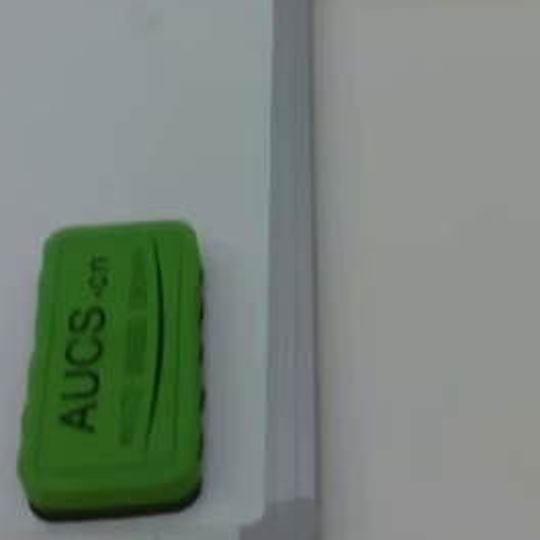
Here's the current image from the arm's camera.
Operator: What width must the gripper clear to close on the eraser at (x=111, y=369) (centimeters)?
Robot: 5.8 centimeters
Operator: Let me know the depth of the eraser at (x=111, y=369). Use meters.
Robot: 0.416 meters
